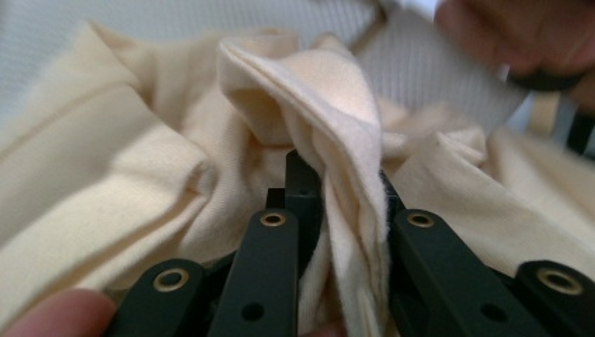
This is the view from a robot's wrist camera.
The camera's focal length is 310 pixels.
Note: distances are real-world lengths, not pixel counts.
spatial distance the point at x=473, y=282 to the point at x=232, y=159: 0.08 metres
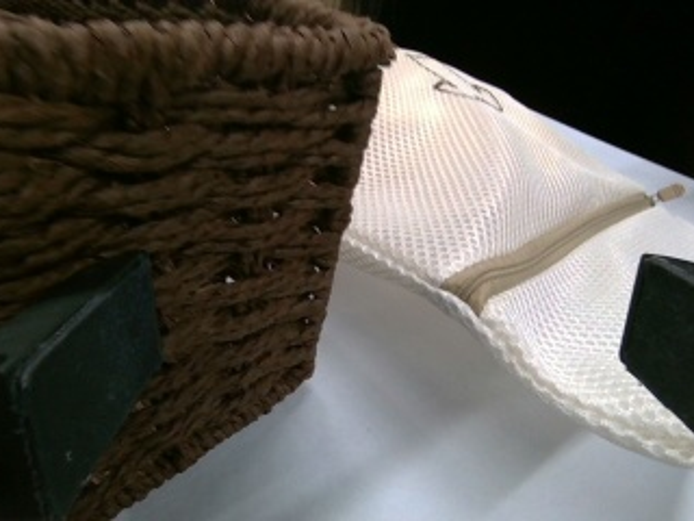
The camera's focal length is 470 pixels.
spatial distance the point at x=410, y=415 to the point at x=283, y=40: 0.14 metres
